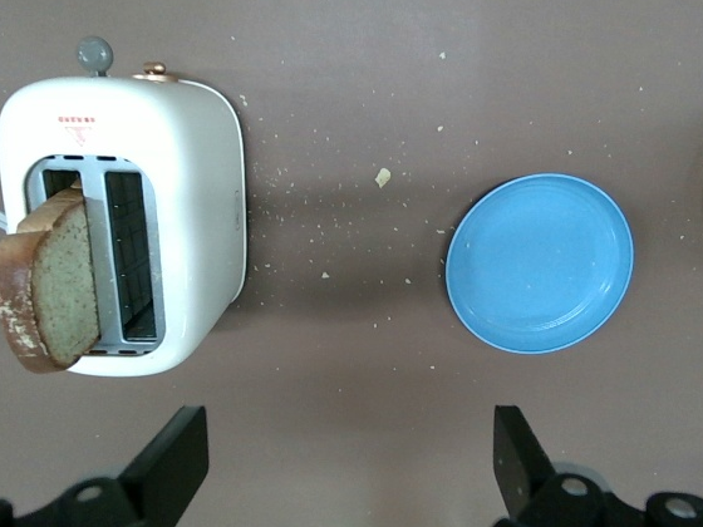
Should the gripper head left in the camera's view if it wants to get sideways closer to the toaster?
yes
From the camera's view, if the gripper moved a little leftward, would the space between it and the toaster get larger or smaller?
smaller
